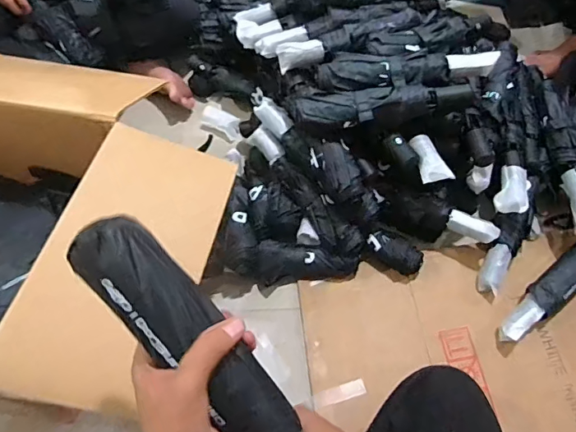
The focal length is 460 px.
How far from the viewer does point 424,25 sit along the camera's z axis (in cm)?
78.2

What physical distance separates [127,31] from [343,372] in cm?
78.9

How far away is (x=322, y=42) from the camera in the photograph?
755 mm

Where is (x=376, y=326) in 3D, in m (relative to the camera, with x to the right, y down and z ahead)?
(0.147, 0.180, 0.751)

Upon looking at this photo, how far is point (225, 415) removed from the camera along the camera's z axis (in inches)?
14.11

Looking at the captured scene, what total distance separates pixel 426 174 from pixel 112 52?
686mm

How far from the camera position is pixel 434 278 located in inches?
30.49

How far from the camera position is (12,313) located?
0.55m

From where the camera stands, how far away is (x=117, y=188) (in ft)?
2.10

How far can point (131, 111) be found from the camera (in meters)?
0.99

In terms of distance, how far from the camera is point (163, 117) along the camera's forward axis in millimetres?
1009

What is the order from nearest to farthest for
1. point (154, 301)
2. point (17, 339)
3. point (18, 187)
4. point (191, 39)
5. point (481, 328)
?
point (154, 301)
point (17, 339)
point (481, 328)
point (18, 187)
point (191, 39)

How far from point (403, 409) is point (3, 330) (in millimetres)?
455

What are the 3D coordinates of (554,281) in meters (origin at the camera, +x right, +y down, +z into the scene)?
(0.427, 0.105, 0.706)

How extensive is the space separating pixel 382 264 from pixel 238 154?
351mm

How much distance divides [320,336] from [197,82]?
2.051ft

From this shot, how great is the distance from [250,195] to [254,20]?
1.063ft

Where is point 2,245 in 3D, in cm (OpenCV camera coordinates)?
(-47.3, 4.7, 82.9)

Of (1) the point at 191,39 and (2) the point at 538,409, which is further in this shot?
(1) the point at 191,39

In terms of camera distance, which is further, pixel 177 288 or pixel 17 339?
pixel 17 339

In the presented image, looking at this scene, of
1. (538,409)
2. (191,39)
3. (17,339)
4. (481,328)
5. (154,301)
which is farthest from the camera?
(191,39)

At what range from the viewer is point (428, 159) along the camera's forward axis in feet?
2.30

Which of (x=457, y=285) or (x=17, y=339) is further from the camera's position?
(x=457, y=285)
